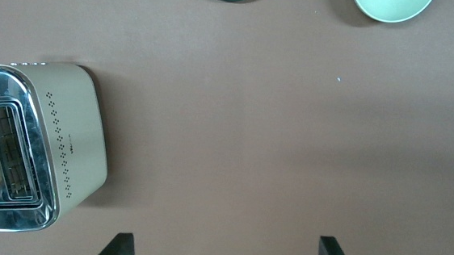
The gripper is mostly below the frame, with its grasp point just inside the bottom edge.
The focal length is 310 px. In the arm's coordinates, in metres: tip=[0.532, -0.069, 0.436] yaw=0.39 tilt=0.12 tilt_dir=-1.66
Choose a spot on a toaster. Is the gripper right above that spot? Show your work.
Toaster: pixel (45, 148)
Where the gripper would land: (253, 123)
Offset right in the image ≈ -0.291 m
Offset up in the image ≈ -0.006 m
Image right, in the arm's axes = (cos(yaw), sin(yaw)) = (cos(0.39), sin(0.39)) = (0.925, 0.380)
Image up, in the arm's axes = (-sin(yaw), cos(yaw)) = (-0.380, 0.925)
Move = offset right × image right + offset up × image up = -0.291 × (0.925, 0.380) + (-0.006) × (-0.380, 0.925) = (-0.267, -0.116) m
Target = tip + move = (0.532, -0.069) + (-0.267, -0.116) = (0.265, -0.185) m
Distance to move = √((-0.267)² + (-0.116)²) = 0.291 m
Lined up (within 0.02 m)? 0.291 ≥ 0.02, so no
